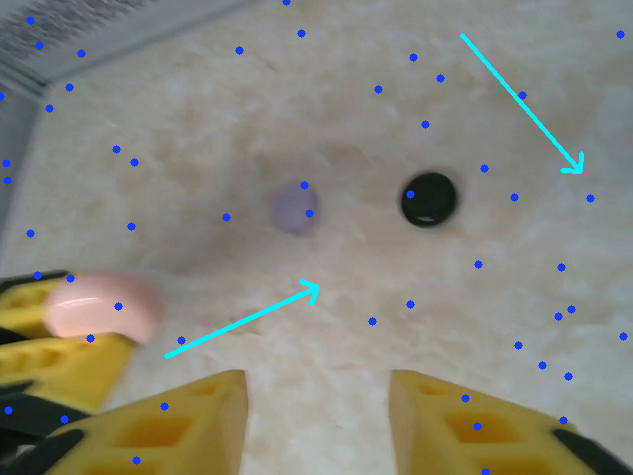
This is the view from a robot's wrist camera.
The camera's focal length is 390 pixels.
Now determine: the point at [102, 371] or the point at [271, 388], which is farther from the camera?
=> the point at [271, 388]
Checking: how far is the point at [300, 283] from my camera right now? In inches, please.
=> 14.9 inches
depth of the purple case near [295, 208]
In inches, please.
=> 15.0 inches
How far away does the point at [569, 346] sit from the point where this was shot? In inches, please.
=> 10.7 inches
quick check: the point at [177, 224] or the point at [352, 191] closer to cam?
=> the point at [352, 191]
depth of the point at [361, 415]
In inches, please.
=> 12.6 inches
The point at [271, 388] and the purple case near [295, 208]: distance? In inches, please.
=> 6.8 inches
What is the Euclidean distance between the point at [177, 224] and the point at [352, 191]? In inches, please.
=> 9.0 inches
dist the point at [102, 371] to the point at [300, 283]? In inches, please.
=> 8.7 inches
